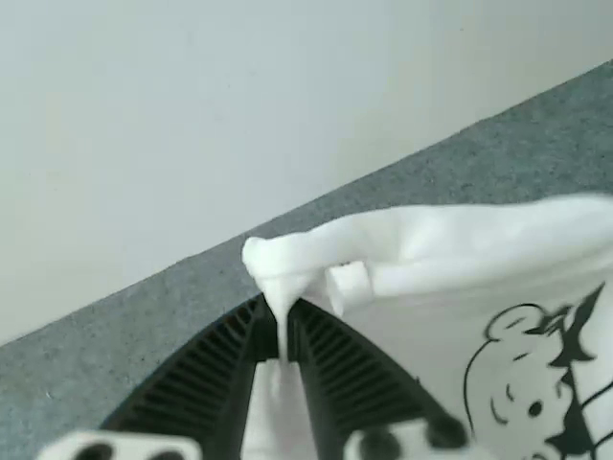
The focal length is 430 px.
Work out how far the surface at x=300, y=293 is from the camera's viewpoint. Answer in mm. 131 millimeters
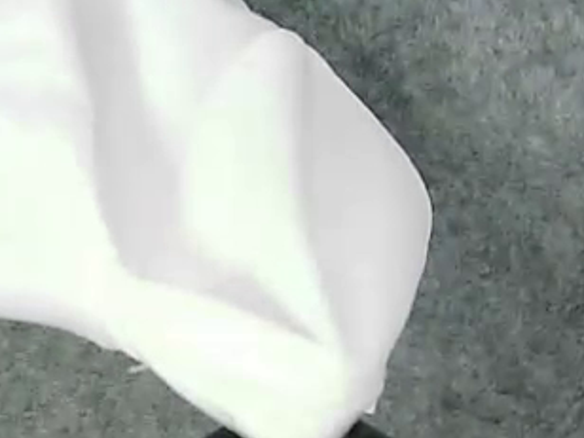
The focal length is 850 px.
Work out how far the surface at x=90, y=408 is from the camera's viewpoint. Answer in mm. 264 millimeters
